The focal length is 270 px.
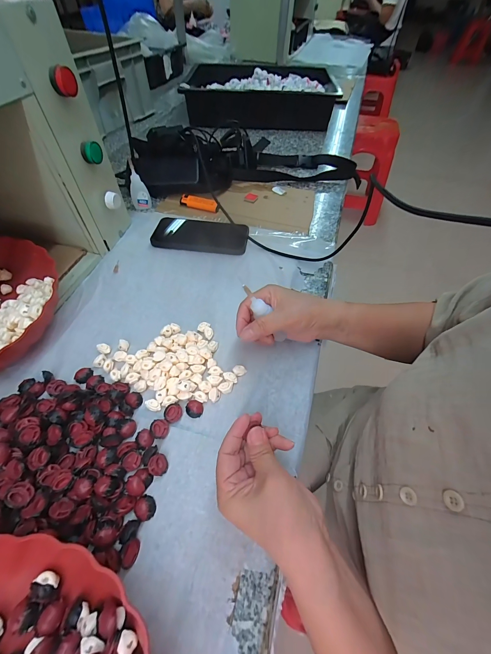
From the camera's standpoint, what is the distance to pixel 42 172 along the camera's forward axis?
1.162 ft

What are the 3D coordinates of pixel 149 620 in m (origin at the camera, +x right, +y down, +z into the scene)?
(-0.074, 0.227, 0.212)

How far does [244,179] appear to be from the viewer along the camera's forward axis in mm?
617

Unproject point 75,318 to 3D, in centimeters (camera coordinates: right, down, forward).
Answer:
(-23.7, -1.2, 38.2)

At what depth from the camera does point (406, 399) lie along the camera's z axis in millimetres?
243

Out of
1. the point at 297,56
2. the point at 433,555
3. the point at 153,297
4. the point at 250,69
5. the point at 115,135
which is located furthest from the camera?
the point at 297,56

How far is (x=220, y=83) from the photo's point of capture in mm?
936

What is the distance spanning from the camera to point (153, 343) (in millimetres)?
351

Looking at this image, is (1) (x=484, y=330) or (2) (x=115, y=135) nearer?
(1) (x=484, y=330)

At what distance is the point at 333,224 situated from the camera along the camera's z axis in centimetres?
53.7

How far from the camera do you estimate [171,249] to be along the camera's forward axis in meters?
0.47

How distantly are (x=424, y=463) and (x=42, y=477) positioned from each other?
322 millimetres

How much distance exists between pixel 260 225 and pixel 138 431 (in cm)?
41.4

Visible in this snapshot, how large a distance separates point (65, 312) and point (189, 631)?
0.38m

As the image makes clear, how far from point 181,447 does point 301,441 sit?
0.421ft

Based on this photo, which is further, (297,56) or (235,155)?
(297,56)

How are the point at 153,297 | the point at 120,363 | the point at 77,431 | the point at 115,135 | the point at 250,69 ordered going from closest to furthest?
the point at 77,431
the point at 120,363
the point at 153,297
the point at 115,135
the point at 250,69

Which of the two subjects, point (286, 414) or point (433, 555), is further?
point (286, 414)

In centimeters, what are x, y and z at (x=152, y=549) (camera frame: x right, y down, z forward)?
(-8.0, 19.3, 23.8)

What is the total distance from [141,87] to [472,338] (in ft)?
3.61

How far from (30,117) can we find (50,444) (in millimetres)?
356

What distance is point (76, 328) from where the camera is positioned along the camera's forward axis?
36.8 cm

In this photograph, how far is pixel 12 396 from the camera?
0.31 metres
